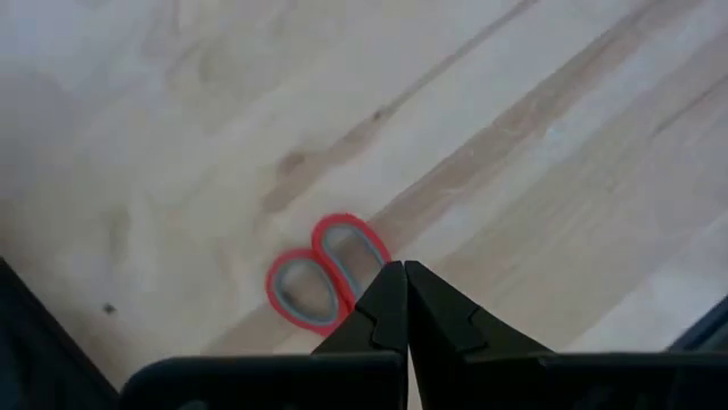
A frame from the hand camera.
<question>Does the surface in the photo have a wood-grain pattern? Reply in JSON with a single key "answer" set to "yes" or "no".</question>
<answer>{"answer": "yes"}</answer>
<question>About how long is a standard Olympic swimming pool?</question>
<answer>50 metres</answer>
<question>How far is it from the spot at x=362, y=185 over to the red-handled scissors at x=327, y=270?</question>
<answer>The distance is about 5.5cm.</answer>
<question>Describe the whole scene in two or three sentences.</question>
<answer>A pair of scissors with red and grey handles lies on a pale wooden surface with darker brown streaks. The black jaws of a gripper reach in from the bottom of the view and hide the rest of the scissors. The picture is somewhat blurry, and the rest of the surface is mostly clear.</answer>
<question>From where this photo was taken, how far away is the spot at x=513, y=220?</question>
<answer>23.4cm.</answer>
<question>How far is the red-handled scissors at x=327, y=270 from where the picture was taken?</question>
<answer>About 21.9cm from the camera.</answer>
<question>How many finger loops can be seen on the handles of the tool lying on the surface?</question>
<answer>There are two finger loops.</answer>
